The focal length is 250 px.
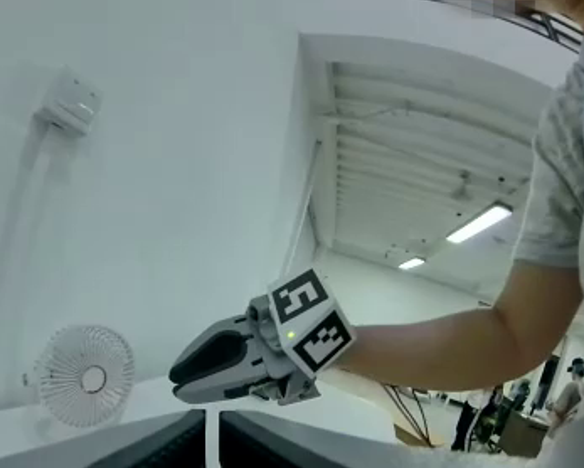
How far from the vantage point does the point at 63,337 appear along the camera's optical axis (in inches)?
8.24

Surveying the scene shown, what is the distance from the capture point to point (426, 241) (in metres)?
4.327

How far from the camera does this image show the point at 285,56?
119.1 cm

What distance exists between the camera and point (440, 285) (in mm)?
5748

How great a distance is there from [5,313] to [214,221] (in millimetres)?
679

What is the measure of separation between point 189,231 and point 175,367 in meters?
0.537

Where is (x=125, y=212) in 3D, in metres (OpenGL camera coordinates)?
(-0.335, 0.056, -0.450)

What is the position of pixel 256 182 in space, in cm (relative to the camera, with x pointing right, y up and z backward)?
(-15.4, 23.7, -116.9)

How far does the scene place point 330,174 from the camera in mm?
3225

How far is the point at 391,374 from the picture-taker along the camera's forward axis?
10.21 inches

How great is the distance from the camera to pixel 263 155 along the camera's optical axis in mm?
1183

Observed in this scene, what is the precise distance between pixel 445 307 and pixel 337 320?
660.0 centimetres

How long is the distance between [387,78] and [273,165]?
124.1cm

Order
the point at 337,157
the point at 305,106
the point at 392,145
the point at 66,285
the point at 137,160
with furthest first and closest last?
the point at 337,157, the point at 392,145, the point at 305,106, the point at 137,160, the point at 66,285

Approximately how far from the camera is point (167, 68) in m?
0.487

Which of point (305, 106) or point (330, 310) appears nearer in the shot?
point (330, 310)

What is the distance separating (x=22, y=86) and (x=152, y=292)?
0.532 metres

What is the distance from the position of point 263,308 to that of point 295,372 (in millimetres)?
74

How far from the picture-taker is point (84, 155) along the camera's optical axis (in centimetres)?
34.0

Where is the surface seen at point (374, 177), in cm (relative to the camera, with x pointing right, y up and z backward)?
(100.1, 68.6, -319.6)

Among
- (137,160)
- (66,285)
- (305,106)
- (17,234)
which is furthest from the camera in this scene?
(305,106)

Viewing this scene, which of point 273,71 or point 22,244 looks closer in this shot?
point 22,244

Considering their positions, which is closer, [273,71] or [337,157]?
[273,71]
